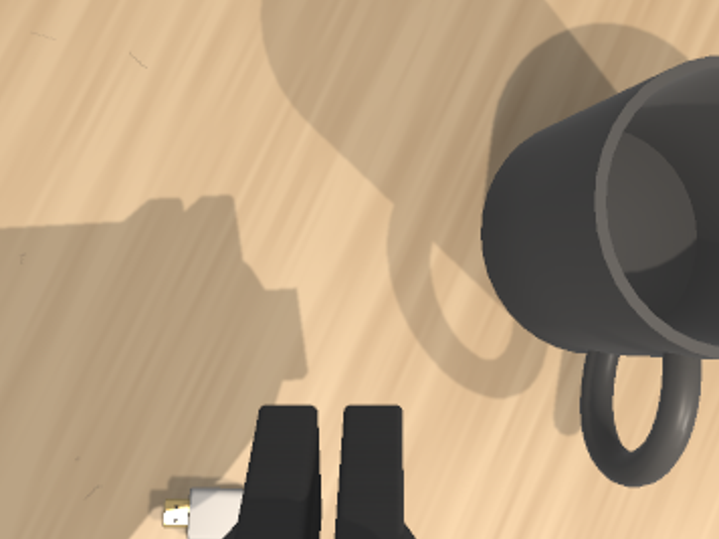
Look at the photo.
distance the mug located at (689, 233) and the plug located at (204, 513) Answer: 7.0in.
Quick one: depth of the mug located at (689, 233)? Answer: 14.0in.
What's the depth to the plug located at (204, 513)? Answer: 12.4in.
Please determine how far apart point (360, 350) and point (233, 19) are. Answer: 4.2in.
